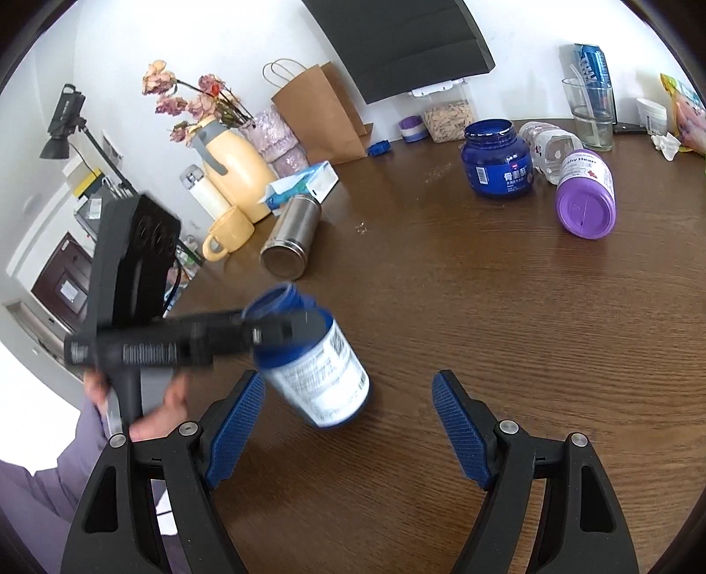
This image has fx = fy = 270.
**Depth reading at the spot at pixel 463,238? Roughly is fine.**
around 0.26 m

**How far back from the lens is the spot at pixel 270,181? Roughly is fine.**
around 0.61 m

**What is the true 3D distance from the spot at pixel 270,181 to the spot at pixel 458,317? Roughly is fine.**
around 0.58 m

